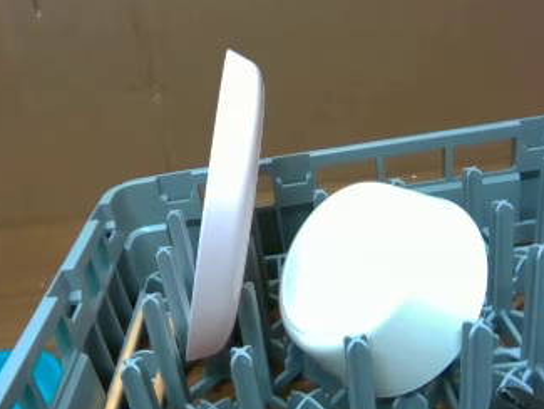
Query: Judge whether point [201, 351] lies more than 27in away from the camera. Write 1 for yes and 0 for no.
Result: 0
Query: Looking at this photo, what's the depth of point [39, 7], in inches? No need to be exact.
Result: 22in
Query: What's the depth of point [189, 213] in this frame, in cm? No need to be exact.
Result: 45cm
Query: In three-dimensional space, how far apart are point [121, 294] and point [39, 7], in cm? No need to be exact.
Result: 33cm
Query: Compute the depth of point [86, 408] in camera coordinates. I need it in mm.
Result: 300mm
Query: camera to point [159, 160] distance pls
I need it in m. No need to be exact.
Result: 0.62m
